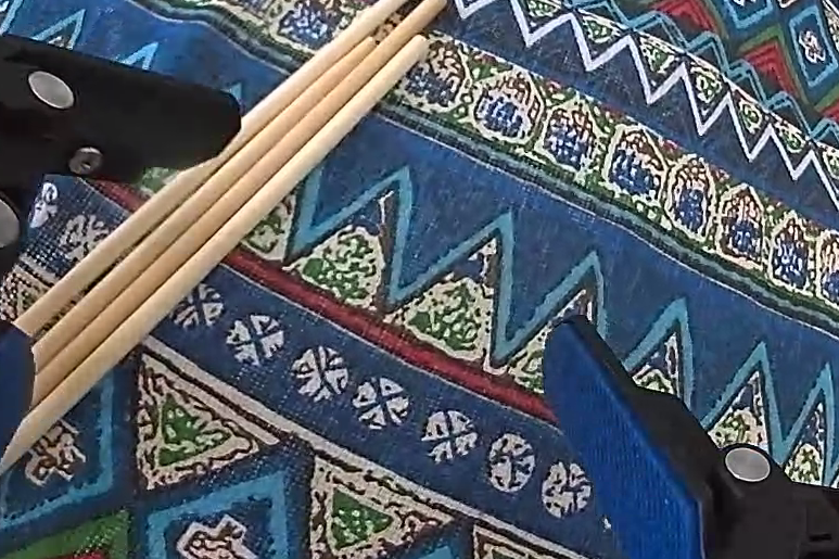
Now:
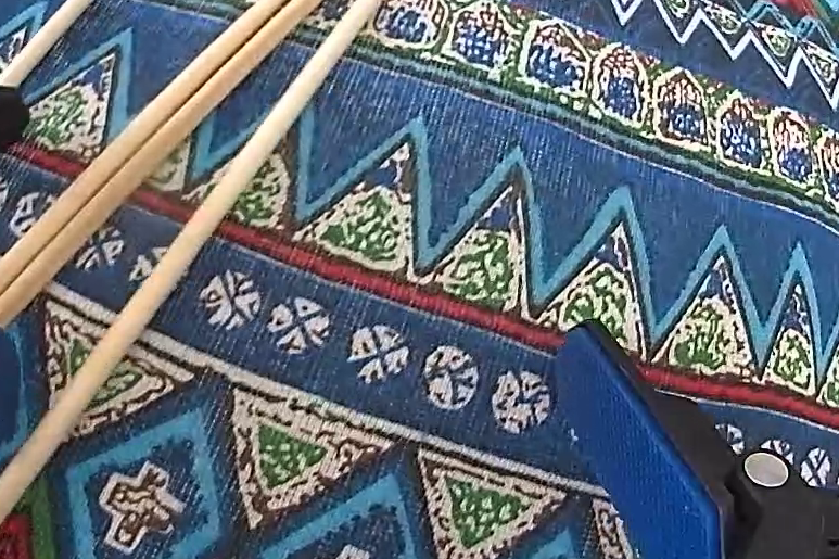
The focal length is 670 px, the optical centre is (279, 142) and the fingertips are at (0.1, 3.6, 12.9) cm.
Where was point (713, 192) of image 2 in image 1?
[759, 310]
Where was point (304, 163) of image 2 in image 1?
[399, 247]
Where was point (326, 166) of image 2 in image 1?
[419, 253]
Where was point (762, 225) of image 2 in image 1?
[797, 344]
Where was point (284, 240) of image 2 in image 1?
[375, 322]
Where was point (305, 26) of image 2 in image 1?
[409, 106]
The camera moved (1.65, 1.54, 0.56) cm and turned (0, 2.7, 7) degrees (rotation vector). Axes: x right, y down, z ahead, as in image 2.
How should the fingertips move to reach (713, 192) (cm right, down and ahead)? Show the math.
In image 1: (759, 310)
Lens distortion: too large to triangulate
Estimated depth ≈ 13.1 cm
Right of the camera ≈ 10.1 cm
Down from the camera ≈ 1.2 cm
From the fingertips = (right, down, depth) - fingertips = (10.1, 1.2, 13.1) - (0.1, 3.6, 12.9) = (10.0, -2.4, 0.2) cm
Between the fingers? no
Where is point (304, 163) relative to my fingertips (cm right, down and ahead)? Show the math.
In image 1: (399, 247)
Lens distortion: small
With the camera's turn undone = (399, 247) rotated by (0, -2.7, -7) degrees = (379, 233)
Parallax in x = 379 - 304 = 75 px
Pixels from centre = 379 - 279 = 100 px
Depth = (focal length × move right - pixels from centre × move ahead) / parallax = (670 × 1.65 - 100 × 0.56) / 75 = (1105.5 - 56) / 75 = 1049.5 / 75 = 14.0 cm
Right of the camera = (x - centre x) × depth / focal length = (304 - 279) × 14.0 / 670 = 0.5 cm
Down from the camera = (y - centre y) × depth / focal length = (163 - 142) × 14.0 / 670 = 0.4 cm
From the fingertips = (right, down, depth) - fingertips = (0.5, 0.4, 14.0) - (0.1, 3.6, 12.9) = (0.4, -3.2, 1.1) cm
Between the fingers? no
